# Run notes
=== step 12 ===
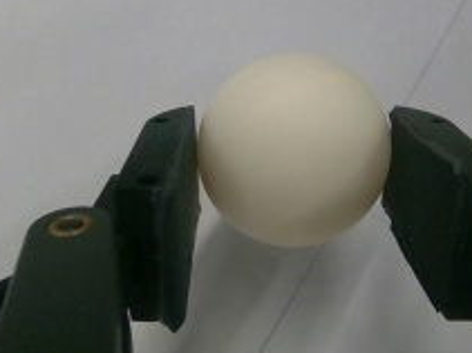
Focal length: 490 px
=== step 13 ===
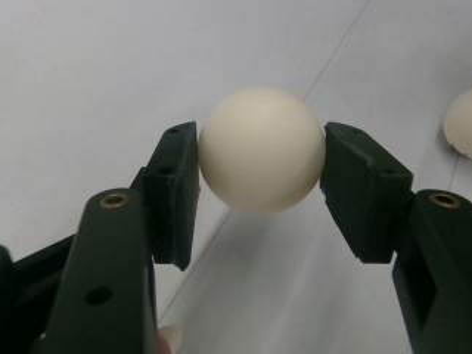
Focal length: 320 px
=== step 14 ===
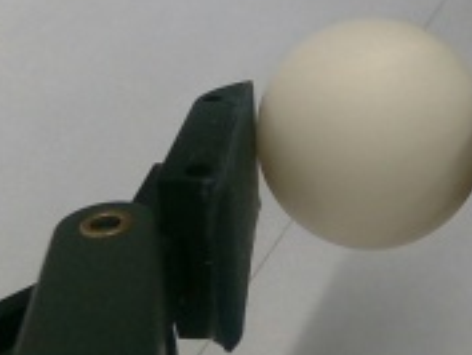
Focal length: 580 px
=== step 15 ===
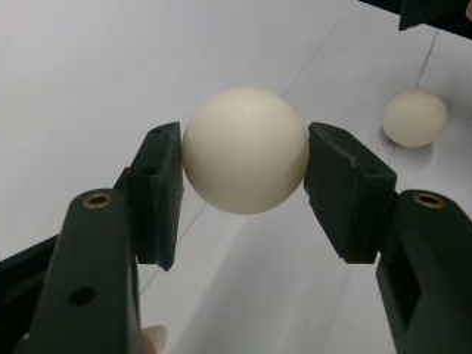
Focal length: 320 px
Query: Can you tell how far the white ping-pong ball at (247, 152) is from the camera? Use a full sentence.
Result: The distance between the lens and the white ping-pong ball at (247, 152) is 3.3 inches.
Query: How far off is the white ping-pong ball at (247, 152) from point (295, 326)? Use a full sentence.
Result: As the crow flies, point (295, 326) to the white ping-pong ball at (247, 152) is 4.6 inches.
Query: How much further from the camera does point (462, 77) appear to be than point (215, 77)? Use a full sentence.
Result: The additional distance from the camera to point (462, 77), beyond point (215, 77), is 1.7 inches.
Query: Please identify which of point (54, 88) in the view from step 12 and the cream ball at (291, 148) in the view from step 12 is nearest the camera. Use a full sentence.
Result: Out of point (54, 88) in the view from step 12 and the cream ball at (291, 148) in the view from step 12, closest to the camera is the cream ball at (291, 148) in the view from step 12.
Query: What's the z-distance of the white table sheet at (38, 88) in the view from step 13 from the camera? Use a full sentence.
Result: Along the camera's viewing axis, the white table sheet at (38, 88) in the view from step 13 is 6.8 inches out.
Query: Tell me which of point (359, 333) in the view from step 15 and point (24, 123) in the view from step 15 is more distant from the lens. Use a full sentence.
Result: Of point (359, 333) in the view from step 15 and point (24, 123) in the view from step 15, the one with the larger depth is point (24, 123) in the view from step 15.
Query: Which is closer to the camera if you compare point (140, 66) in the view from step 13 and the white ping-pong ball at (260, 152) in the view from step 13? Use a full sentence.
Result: When point (140, 66) in the view from step 13 and the white ping-pong ball at (260, 152) in the view from step 13 are compared by distance to the camera, the closer is the white ping-pong ball at (260, 152) in the view from step 13.
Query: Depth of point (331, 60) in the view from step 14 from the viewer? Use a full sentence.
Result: The range from the camera to point (331, 60) in the view from step 14 is 3.2 inches.
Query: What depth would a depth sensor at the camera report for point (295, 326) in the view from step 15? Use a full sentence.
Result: From the lens, point (295, 326) in the view from step 15 is about 6.4 inches away.
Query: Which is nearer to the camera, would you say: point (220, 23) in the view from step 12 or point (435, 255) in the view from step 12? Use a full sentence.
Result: Looking at point (220, 23) in the view from step 12 and point (435, 255) in the view from step 12, what sits nearer the lens is point (435, 255) in the view from step 12.
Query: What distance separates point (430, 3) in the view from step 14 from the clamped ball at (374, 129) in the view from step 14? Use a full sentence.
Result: Going straight from point (430, 3) in the view from step 14 to the clamped ball at (374, 129) in the view from step 14 covers 6.8 inches.
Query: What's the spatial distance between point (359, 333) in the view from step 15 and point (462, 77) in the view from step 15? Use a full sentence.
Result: Point (359, 333) in the view from step 15 and point (462, 77) in the view from step 15 are 10.7 inches apart.
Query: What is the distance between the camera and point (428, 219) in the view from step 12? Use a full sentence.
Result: The z-distance from the camera to point (428, 219) in the view from step 12 is 3.1 inches.
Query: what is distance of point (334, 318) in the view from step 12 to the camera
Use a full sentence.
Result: The camera sees point (334, 318) in the view from step 12 at a depth of 4.8 inches.
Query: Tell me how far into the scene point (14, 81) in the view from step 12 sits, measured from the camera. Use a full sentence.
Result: From where the picture was taken, point (14, 81) in the view from step 12 is about 5.9 inches away.
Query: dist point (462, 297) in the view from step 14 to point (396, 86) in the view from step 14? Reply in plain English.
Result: Straight-line distance, point (462, 297) in the view from step 14 to point (396, 86) in the view from step 14: 4.1 inches.
